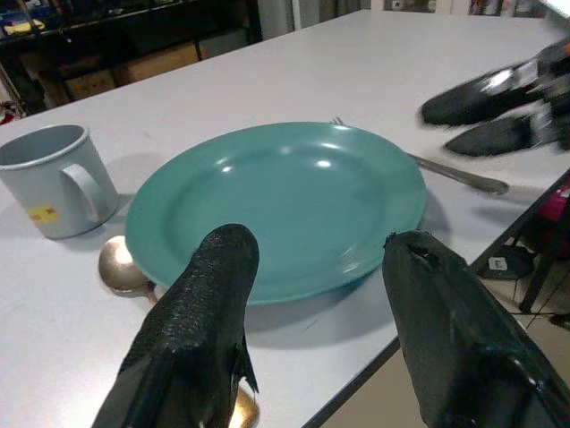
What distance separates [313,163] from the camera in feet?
1.129

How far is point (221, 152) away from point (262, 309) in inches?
7.04

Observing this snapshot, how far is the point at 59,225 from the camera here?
31.3cm

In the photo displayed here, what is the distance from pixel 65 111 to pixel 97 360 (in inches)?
21.20

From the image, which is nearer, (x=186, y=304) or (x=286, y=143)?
(x=186, y=304)

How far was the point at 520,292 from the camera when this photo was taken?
1007 mm

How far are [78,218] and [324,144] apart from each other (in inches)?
8.98

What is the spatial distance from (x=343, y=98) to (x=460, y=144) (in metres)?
0.258

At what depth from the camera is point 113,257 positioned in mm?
279

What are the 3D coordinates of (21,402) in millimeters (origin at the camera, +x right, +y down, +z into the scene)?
(-151, 108, 212)

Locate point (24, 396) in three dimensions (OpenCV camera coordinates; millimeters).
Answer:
(-152, 106, 215)

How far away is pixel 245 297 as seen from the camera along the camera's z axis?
0.086 metres

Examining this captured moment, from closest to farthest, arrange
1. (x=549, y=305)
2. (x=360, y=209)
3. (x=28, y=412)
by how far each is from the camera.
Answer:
(x=28, y=412)
(x=360, y=209)
(x=549, y=305)

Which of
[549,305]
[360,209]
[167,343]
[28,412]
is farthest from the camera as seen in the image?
[549,305]

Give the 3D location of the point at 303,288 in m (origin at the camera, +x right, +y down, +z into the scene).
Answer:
(0.011, 0.045, 0.217)

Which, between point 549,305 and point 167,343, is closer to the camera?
point 167,343

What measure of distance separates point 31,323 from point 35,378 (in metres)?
0.048

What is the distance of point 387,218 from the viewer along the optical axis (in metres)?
0.263

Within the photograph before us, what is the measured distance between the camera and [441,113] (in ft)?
0.762

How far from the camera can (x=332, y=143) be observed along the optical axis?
0.344 m

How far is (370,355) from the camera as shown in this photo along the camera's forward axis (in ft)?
0.665

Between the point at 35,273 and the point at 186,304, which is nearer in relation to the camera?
the point at 186,304

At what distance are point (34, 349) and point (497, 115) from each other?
0.334 metres
